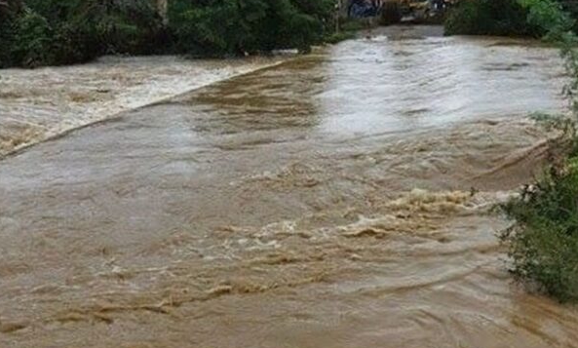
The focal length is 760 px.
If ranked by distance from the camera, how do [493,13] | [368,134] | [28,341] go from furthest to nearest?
[493,13] → [368,134] → [28,341]

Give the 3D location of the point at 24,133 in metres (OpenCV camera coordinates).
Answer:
(-2.85, -0.44, 8.21)

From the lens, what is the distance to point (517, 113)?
24.1 feet

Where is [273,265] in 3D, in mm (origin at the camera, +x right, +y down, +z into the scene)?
(-80, 472, 3919)

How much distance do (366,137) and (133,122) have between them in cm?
305

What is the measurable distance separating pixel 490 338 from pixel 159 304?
1.48 metres

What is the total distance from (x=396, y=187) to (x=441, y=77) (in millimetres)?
6664

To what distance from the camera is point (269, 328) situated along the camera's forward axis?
10.7ft

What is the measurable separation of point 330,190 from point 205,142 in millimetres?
2288

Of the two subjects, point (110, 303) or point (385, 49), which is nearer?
point (110, 303)

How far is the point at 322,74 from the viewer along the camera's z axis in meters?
13.4

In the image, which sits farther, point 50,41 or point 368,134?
point 50,41

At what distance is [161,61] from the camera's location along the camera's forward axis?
17362mm

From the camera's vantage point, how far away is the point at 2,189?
18.9 feet

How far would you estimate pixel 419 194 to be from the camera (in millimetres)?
4996

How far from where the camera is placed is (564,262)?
3623mm

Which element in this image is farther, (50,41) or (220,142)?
(50,41)

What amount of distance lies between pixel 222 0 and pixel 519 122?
1154 centimetres

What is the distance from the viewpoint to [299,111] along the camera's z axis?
8.94 meters

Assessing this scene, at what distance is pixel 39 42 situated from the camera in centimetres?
1671

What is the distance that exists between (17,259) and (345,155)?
2888 mm

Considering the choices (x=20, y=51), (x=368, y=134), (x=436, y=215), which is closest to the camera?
(x=436, y=215)

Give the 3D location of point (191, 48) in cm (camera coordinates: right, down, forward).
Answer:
(-237, -306, 1842)
